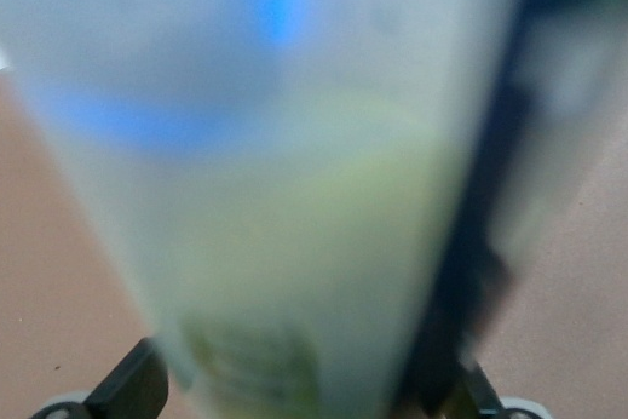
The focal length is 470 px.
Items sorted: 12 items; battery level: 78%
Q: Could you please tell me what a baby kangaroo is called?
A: A baby kangaroo is called a joey.
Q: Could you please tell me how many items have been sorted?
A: 12 items
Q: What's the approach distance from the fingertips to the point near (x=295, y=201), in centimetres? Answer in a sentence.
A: It's 10.1 cm.
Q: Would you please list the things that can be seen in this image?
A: There is a translucent pale container, a blurry dark object, a brownish surface and dark gripper tips.
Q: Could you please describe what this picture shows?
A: A blurry, close-up view shows a translucent, pale yellow-green container with blue highlights in front of a brownish surface, with dark gripper parts at the lower edge.
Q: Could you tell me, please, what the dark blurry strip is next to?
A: It is next to the translucent pale container, on its right side.
